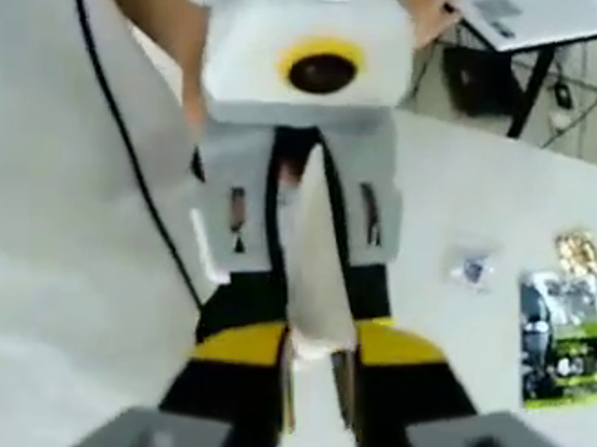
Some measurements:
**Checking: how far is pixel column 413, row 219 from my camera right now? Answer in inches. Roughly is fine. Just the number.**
19

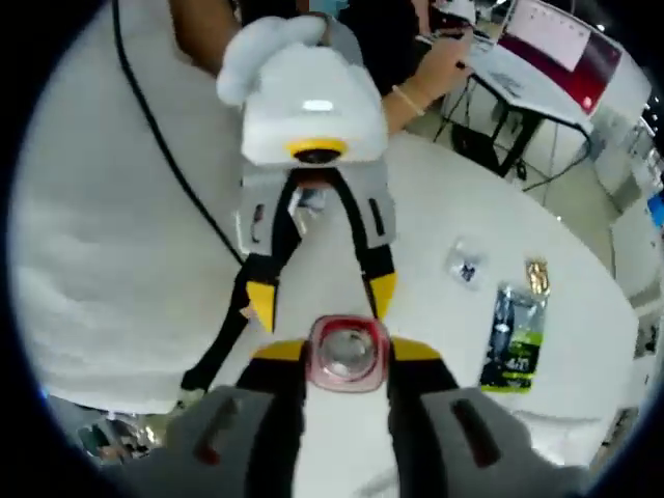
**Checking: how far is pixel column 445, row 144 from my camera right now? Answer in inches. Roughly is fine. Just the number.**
55

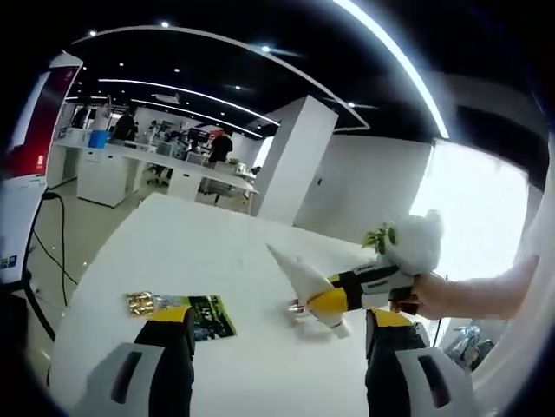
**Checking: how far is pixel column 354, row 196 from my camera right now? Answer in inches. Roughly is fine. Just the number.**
115

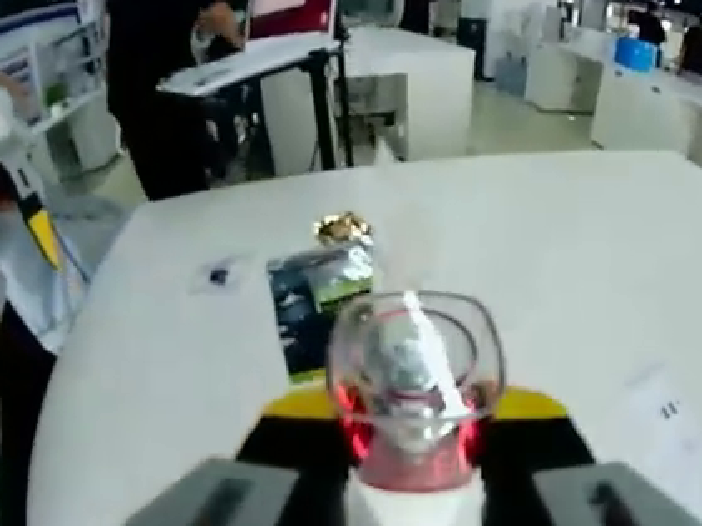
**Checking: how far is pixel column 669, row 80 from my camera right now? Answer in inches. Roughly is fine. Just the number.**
66

